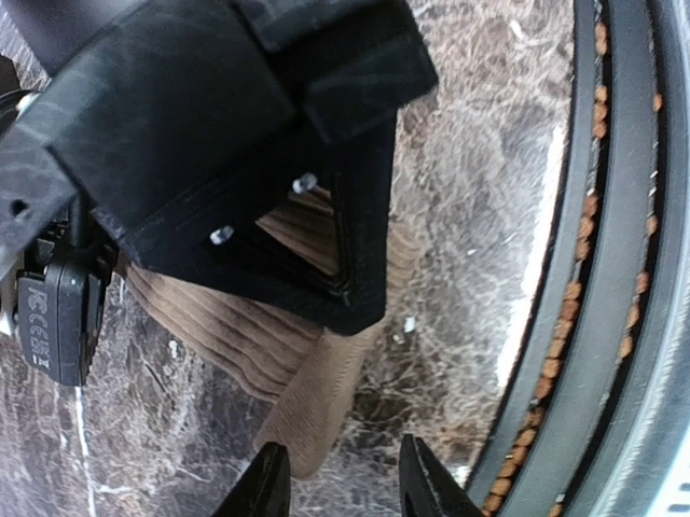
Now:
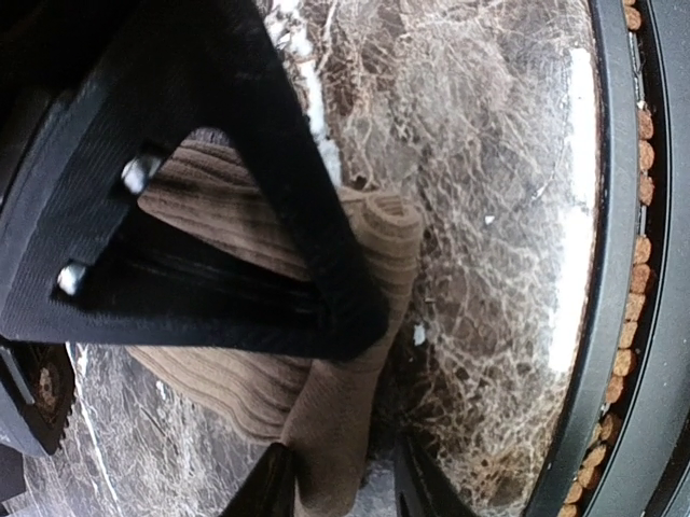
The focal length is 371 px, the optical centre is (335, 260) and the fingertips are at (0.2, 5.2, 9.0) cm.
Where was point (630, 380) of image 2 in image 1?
[555, 382]
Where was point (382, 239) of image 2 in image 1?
[396, 254]
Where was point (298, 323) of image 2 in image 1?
[332, 299]
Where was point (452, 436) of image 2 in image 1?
[422, 405]
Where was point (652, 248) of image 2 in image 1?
[582, 290]
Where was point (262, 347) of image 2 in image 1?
[304, 312]
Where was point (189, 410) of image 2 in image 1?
[198, 369]
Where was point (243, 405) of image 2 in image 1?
[253, 364]
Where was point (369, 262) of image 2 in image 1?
[386, 267]
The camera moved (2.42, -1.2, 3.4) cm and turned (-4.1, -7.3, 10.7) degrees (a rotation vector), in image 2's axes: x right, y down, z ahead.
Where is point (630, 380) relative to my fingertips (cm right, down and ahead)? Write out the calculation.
Same point in image 1: (555, 382)
Lens distortion: too large to triangulate
Depth ≈ 7.3 cm
Right of the camera ≈ 7.8 cm
Down from the camera ≈ 3.2 cm
From the fingertips = (right, down, depth) - fingertips = (7.8, 3.2, 7.3) - (0.2, 5.2, 9.0) = (7.6, -2.0, -1.7) cm
Would the fingertips close on that exact spot? no
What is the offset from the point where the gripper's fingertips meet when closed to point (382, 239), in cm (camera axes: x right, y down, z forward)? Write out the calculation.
Same point in image 1: (396, 254)
Lens distortion: small
Without the rotation = (396, 254) rotated by (4.1, 7.3, -10.7) degrees = (441, 211)
Shift in x = 441 - 382 = 59 px
Pixels from centre = 441 - 335 = 106 px
Depth = (focal length · move right - pixels from centre · move ahead) / shift = (371 · 2.42 - 106 · 3.4) / 59 = (897.82 - 360.4) / 59 = 537.42 / 59 = 9.1 cm
Right of the camera = (x - centre x) · depth / focal length = (382 - 335) · 9.1 / 371 = 1.2 cm
Down from the camera = (y - centre y) · depth / focal length = (239 - 260) · 9.1 / 371 = -0.5 cm
From the fingertips = (right, down, depth) - fingertips = (1.2, -0.5, 9.1) - (0.2, 5.2, 9.0) = (1.0, -5.7, 0.1) cm
Would the fingertips close on that exact spot? no
